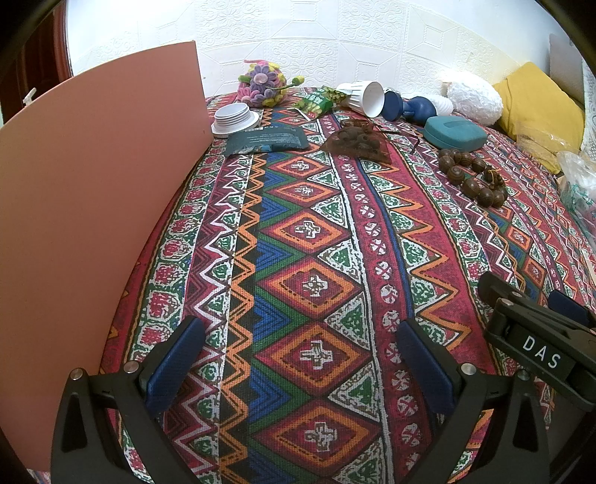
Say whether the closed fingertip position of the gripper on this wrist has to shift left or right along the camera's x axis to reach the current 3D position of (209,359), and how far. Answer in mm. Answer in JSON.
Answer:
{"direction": "left", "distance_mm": 45}

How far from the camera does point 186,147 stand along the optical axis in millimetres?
193

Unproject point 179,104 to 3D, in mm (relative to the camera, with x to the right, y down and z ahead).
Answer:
(-111, -138, 162)

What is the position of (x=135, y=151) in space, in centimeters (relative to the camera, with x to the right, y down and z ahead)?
(-12.0, -7.4, 12.6)

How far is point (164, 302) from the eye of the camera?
124 mm

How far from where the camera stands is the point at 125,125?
0.352ft

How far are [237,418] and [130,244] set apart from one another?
0.14 meters

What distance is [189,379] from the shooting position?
9.5 cm

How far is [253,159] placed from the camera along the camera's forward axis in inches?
8.70

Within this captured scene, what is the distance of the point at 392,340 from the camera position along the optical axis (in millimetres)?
109

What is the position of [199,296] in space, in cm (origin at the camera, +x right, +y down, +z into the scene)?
(-5.8, 2.7, 12.7)

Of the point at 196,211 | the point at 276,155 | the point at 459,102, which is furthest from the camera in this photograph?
the point at 459,102

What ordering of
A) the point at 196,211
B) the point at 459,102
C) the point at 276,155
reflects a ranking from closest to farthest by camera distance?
the point at 196,211 < the point at 276,155 < the point at 459,102

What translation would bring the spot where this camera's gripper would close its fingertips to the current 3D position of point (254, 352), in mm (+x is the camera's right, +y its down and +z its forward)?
(-21, 15, -24)

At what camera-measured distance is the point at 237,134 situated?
0.25 meters

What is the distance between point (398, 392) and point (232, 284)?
10.9 centimetres

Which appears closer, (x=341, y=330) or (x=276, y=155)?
(x=341, y=330)

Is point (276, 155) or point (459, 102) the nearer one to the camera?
point (276, 155)

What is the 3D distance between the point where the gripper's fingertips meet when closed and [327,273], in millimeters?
29

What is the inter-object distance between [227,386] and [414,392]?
9.4cm

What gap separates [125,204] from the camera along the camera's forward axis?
0.427 ft

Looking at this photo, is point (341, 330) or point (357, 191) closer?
point (341, 330)

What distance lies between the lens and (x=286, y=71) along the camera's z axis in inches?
14.46

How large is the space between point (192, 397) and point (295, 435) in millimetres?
54

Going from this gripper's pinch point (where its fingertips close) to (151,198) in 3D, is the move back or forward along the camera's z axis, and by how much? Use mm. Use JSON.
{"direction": "forward", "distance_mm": 29}

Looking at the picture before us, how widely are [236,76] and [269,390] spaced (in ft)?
1.73

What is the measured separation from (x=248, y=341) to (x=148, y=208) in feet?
0.44
